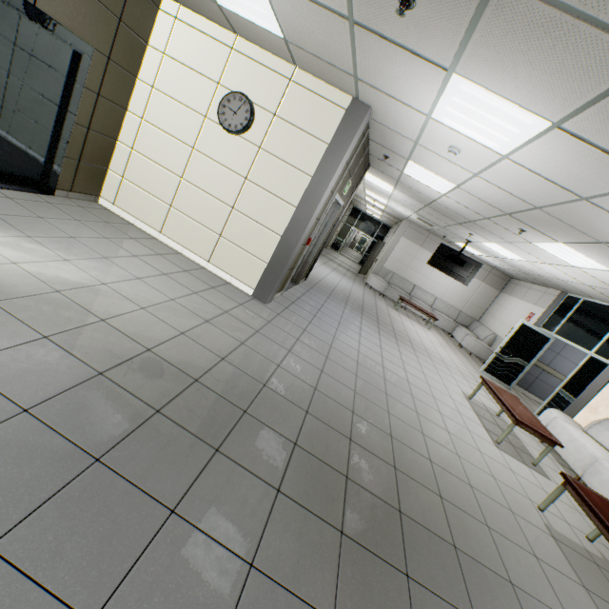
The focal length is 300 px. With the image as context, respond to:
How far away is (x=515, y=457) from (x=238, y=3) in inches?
285

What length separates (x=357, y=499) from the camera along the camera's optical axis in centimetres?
237

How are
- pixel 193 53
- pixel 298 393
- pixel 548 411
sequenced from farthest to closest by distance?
pixel 548 411 > pixel 193 53 > pixel 298 393

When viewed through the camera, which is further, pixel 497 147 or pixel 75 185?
pixel 75 185

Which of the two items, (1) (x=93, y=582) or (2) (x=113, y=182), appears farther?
(2) (x=113, y=182)

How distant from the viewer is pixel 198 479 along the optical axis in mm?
1862

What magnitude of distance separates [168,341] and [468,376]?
7.81 meters

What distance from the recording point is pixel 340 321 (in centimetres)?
652

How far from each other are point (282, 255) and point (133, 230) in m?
2.51

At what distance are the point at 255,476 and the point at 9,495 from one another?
126 centimetres

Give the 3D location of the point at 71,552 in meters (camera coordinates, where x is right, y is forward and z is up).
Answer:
(-0.99, 1.30, -1.06)

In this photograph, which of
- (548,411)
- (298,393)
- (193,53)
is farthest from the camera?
(548,411)

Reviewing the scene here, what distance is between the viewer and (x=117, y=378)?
222cm

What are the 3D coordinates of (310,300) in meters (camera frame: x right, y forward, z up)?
(0.14, 6.80, 0.10)

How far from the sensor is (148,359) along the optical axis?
2562mm

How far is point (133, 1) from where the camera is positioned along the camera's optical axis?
4188 millimetres

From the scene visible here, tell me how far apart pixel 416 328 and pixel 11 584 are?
1055cm

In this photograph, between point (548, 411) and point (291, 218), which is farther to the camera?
point (548, 411)

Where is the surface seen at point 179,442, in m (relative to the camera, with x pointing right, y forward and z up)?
(-0.83, 2.01, -0.92)

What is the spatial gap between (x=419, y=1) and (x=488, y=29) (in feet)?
1.71

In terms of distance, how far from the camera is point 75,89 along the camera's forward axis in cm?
411

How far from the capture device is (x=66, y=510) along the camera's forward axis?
4.63 ft

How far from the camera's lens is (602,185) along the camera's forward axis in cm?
302
